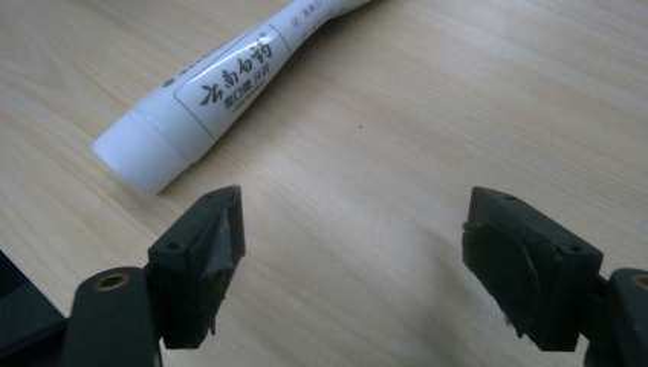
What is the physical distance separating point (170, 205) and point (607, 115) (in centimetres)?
18.3

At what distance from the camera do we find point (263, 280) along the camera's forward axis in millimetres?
118

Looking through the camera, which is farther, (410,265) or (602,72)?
(602,72)

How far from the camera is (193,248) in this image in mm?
62

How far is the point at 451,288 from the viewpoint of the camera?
0.113 m

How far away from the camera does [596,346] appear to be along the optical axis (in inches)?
2.45

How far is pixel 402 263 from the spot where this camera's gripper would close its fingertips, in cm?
3.0

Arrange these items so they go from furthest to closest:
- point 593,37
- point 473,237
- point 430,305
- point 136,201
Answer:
point 593,37 → point 136,201 → point 430,305 → point 473,237

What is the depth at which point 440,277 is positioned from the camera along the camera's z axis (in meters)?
0.115

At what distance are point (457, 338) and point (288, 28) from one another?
12.4 cm

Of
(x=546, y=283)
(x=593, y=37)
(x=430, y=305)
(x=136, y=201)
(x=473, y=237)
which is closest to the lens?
(x=546, y=283)

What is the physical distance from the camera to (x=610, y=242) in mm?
116

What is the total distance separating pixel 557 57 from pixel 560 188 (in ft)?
0.220

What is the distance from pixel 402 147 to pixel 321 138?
1.33 inches

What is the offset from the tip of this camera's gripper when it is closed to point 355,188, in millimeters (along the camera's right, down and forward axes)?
(4, -4, 18)

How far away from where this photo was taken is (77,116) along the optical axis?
153 mm

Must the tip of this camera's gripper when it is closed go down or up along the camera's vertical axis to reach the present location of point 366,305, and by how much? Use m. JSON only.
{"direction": "down", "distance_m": 0.035}

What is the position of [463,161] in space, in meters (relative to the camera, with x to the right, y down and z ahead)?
(0.056, -0.009, 0.132)

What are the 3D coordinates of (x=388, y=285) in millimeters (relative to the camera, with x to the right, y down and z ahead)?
(23, 35, 115)

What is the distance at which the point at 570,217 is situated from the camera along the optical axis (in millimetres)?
121

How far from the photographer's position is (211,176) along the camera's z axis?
0.446ft

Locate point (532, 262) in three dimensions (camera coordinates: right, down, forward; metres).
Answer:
(0.044, 0.017, 0.069)

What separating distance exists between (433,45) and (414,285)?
112mm

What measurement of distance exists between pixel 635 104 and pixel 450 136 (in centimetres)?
7.9

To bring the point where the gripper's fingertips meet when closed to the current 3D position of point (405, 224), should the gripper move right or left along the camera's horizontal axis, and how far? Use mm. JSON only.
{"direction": "right", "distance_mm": 22}

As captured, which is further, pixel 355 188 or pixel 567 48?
pixel 567 48

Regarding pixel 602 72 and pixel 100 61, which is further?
pixel 100 61
